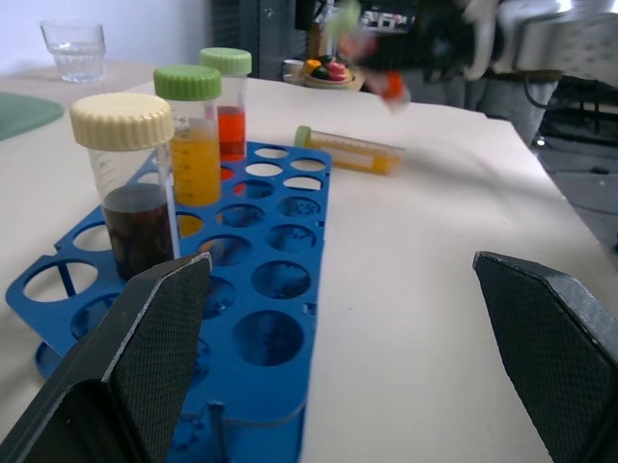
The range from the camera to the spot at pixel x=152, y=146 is 13.8 cm.
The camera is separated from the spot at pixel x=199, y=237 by 20.3 cm.
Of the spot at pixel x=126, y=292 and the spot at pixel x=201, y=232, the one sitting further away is the spot at pixel x=201, y=232.
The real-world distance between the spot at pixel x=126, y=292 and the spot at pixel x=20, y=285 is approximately 12.8 cm.
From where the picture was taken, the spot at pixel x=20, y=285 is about 16.2 cm away.
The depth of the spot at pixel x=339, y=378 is 19.2 cm.
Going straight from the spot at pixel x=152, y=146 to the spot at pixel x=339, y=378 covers 13.9 cm.
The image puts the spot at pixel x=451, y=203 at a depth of 36.5 cm.
